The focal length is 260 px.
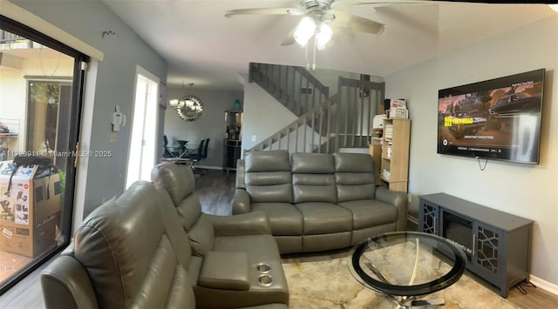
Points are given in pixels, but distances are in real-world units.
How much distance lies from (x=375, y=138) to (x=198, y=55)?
302cm

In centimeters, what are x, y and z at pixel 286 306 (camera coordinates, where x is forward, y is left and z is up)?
(133, -4, -77)

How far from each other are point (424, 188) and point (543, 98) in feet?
5.66

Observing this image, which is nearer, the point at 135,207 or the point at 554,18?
the point at 135,207

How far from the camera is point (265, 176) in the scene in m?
3.19

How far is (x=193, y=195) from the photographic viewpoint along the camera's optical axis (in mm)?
2189

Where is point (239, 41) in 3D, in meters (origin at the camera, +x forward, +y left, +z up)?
(3.17, 0.48, 1.37)

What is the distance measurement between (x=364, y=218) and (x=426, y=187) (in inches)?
54.5

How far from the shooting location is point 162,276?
1082mm

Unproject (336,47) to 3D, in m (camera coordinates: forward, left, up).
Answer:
(3.24, -0.71, 1.33)

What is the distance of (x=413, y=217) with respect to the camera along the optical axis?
3.82 metres

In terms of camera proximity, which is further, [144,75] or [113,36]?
[144,75]

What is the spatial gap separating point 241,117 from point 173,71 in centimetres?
260

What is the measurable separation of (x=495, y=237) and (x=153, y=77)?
4.39m

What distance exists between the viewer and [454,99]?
119 inches

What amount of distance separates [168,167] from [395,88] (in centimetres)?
386

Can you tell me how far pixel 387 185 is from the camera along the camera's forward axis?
13.1 feet

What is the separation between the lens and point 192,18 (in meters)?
2.57

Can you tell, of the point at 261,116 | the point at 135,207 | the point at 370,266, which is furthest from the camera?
the point at 261,116

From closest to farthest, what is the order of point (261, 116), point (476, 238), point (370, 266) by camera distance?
point (370, 266) → point (476, 238) → point (261, 116)

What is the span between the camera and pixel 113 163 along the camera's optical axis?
2.97m

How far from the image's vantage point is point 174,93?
8141 millimetres
